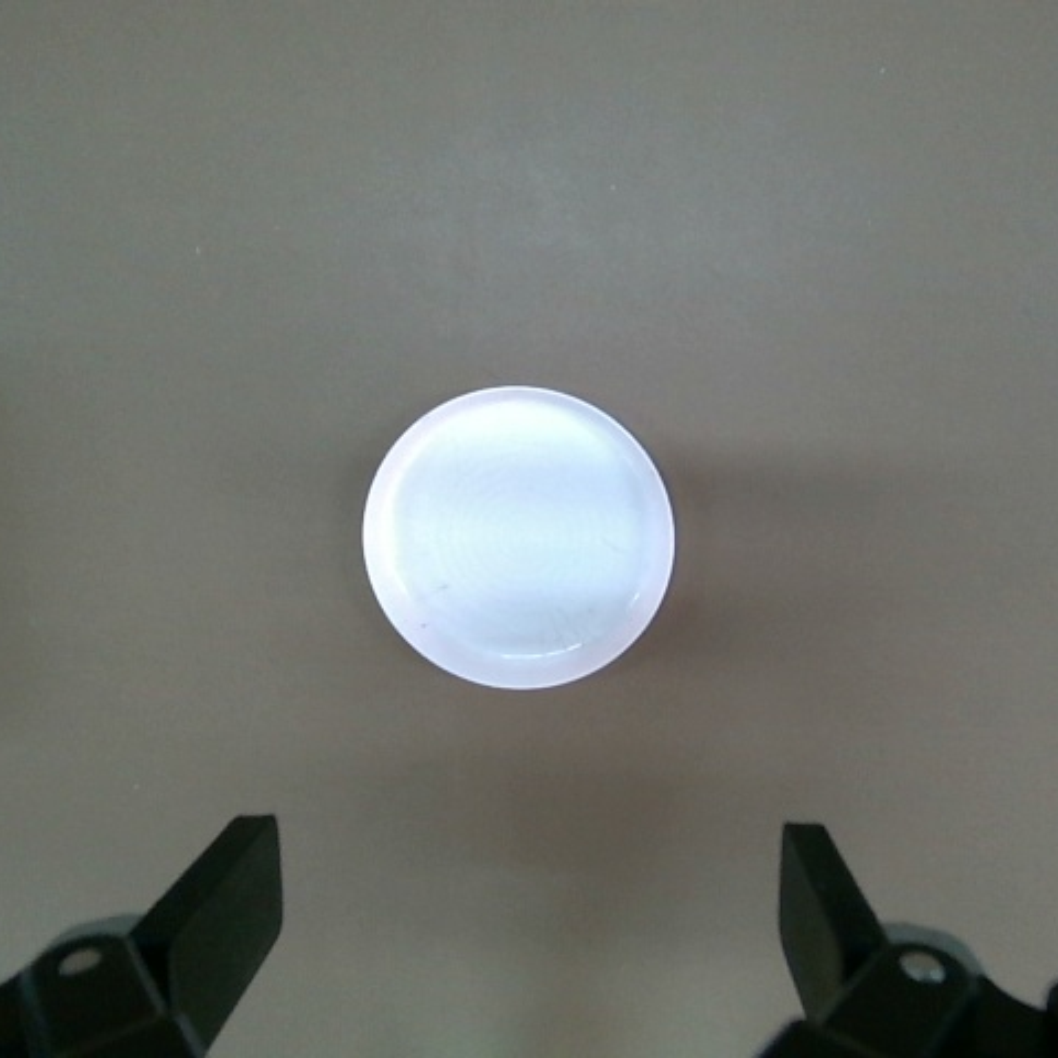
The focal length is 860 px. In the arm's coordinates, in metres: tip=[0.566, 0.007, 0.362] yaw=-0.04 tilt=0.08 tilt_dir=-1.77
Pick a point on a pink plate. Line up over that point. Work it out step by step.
Pink plate: at (519, 536)
Spot straight below the gripper: (577, 514)
Offset right in the image ≈ -0.035 m
Offset up in the image ≈ -0.013 m
Image right, in the arm's axes = (cos(yaw), sin(yaw)) = (cos(-0.04), sin(-0.04)) = (0.999, -0.040)
Image up, in the arm's axes = (-sin(yaw), cos(yaw)) = (0.040, 0.999)
Move = offset right × image right + offset up × image up = -0.035 × (0.999, -0.040) + (-0.013) × (0.040, 0.999) = (-0.035, -0.012) m
New position = tip + move = (0.566, 0.007) + (-0.035, -0.012) = (0.531, -0.005) m
Distance to move = √((-0.035)² + (-0.012)²) = 0.037 m
Lined up before moving (within 0.02 m)? 0.037 ≥ 0.02, so no
